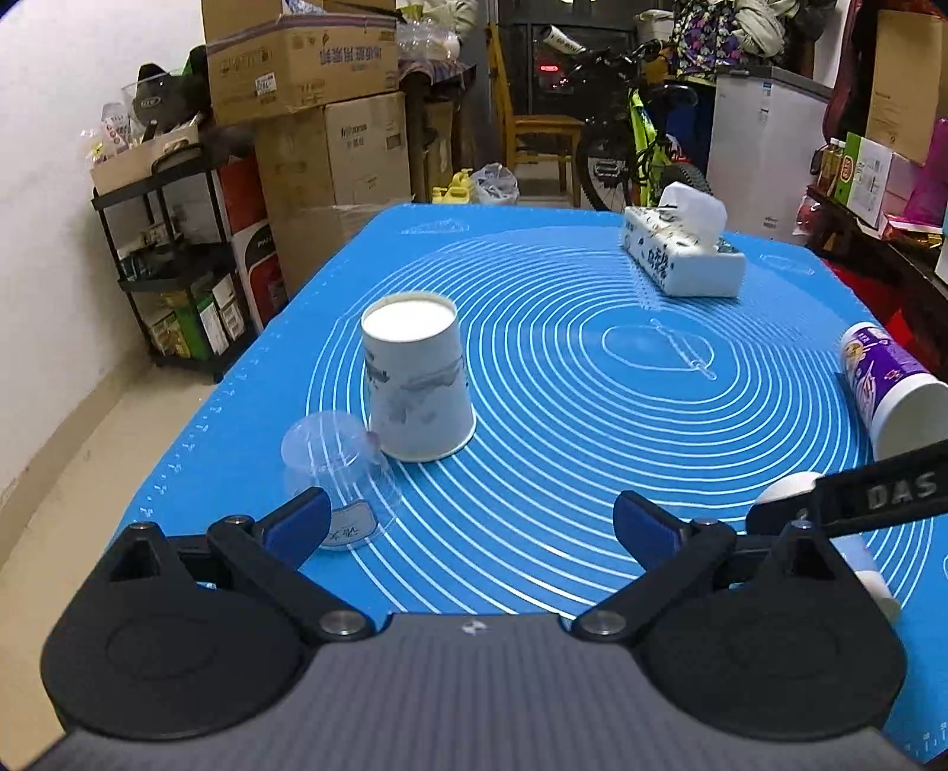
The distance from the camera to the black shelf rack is 872 millimetres.
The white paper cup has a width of 53 millimetres.
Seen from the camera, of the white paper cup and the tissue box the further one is the tissue box.
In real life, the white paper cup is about 96 millimetres long.
